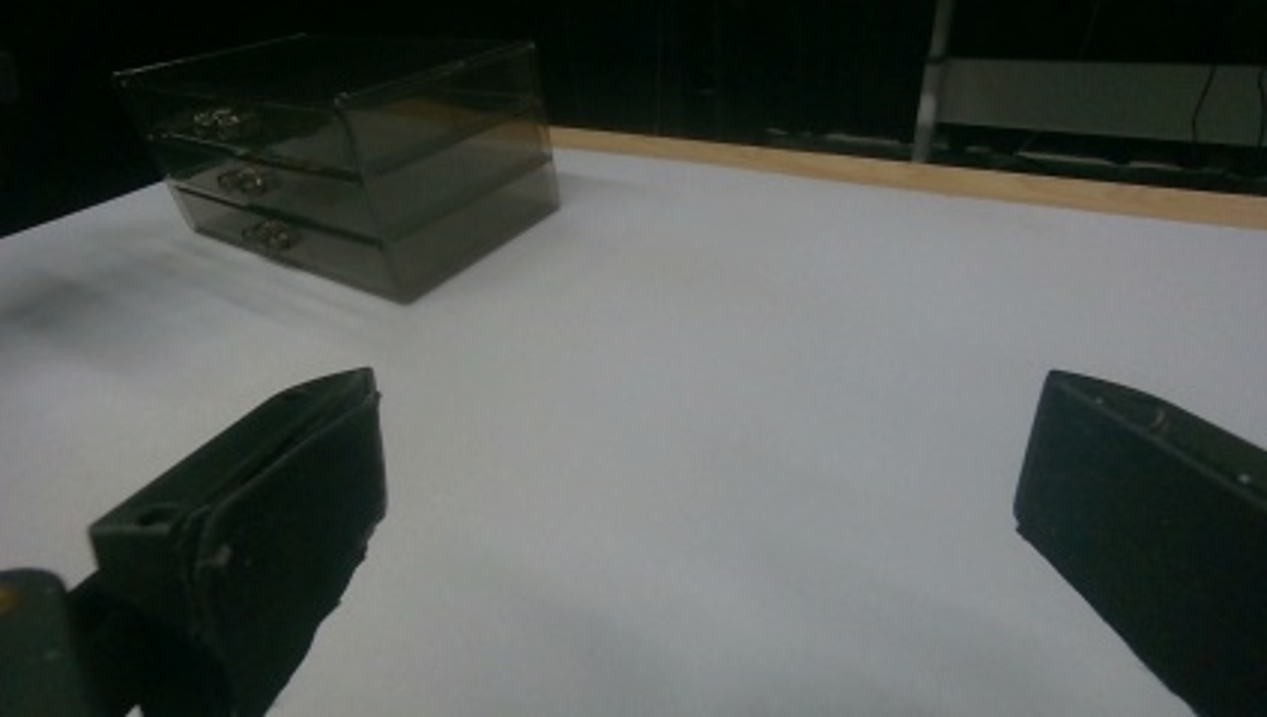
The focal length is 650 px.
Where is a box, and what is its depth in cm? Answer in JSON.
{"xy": [351, 150], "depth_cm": 29.6}
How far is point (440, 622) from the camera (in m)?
0.192
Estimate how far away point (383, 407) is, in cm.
27.6
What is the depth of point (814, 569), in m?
0.194
